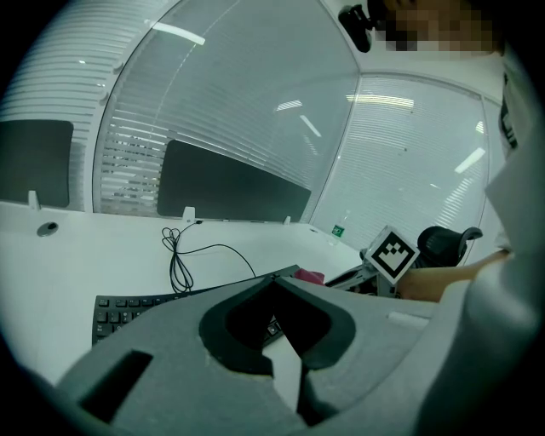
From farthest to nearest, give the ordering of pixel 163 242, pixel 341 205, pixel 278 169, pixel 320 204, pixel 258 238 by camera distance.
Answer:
1. pixel 320 204
2. pixel 341 205
3. pixel 278 169
4. pixel 258 238
5. pixel 163 242

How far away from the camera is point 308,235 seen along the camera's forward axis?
0.742 m

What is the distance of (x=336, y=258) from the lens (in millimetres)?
560

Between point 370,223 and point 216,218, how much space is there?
0.933m

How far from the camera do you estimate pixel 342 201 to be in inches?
35.26

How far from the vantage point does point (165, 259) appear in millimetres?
226

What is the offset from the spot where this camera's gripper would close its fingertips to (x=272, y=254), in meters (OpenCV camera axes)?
(-0.011, 0.073, 0.305)

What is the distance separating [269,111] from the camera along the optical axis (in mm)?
453

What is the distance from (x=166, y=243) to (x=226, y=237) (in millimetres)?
184

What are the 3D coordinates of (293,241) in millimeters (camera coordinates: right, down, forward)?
(94, 117, 584)

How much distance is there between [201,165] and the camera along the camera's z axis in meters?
0.356

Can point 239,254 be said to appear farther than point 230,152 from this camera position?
No

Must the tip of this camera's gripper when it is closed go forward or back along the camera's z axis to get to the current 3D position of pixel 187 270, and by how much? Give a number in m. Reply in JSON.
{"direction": "forward", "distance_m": 0.119}

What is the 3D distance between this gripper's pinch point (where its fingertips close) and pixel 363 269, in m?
0.184

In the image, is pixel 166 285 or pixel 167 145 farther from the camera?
pixel 167 145

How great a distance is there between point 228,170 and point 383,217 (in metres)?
0.946

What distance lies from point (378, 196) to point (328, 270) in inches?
26.68

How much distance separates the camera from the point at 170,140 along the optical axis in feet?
0.875

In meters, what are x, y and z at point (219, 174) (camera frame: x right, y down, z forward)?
(-0.183, -0.145, 0.408)

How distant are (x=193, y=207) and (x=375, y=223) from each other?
1.021m

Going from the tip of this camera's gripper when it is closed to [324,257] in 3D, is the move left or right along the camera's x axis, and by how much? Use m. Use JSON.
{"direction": "right", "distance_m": 0.219}

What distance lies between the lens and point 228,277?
10.30 inches

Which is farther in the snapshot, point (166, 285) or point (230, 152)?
point (230, 152)

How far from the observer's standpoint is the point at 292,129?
570mm

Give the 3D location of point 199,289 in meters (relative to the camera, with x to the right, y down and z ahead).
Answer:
(-0.138, 0.137, 0.203)

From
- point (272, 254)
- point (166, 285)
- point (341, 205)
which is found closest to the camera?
point (166, 285)

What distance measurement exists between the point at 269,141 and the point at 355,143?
0.759 meters
